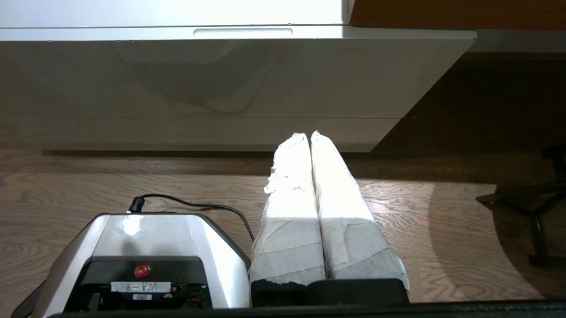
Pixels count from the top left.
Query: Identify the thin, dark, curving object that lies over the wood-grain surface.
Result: It is a black cable.
Query: What's the z-distance of the spot at pixel (136,90) from the camera in cm? Just the number.
Result: 47.9
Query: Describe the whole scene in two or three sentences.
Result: Two gripper fingers wrapped in white and grey material point over a brown wood-grain surface. To their left is a silver and black device with a cable, and a large pale, glossy panel stretches across the view beyond them. The right side is in shadow, with a dark object at the edge.
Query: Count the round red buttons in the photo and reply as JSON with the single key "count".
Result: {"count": 1}
